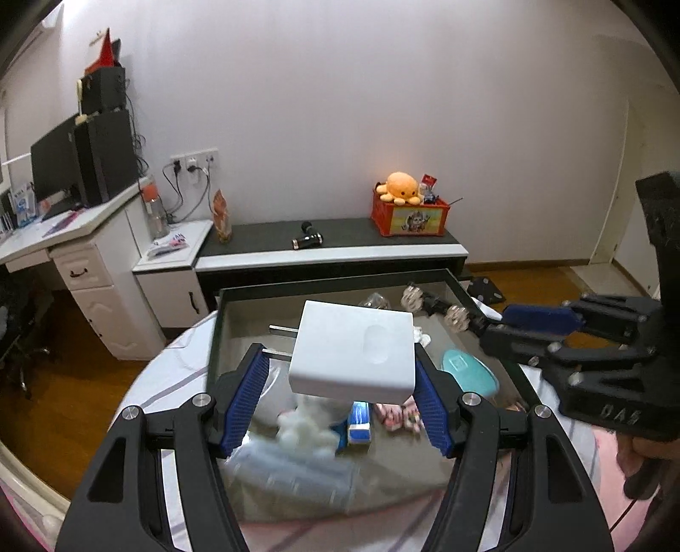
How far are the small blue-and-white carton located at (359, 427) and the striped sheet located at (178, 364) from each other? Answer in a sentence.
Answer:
That's roughly 0.206 metres.
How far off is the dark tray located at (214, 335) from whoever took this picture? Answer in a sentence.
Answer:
Its depth is about 0.223 metres.
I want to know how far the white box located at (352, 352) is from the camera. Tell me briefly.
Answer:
Roughly 0.094 metres from the viewpoint.
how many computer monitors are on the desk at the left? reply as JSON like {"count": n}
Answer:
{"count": 1}
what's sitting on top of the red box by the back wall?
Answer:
It's an orange plush toy that looks like an octopus.
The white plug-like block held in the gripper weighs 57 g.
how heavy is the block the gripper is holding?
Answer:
It weighs 57 g.
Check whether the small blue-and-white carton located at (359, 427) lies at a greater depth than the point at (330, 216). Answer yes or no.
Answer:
No.
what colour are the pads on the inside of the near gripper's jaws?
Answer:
The pads are blue.
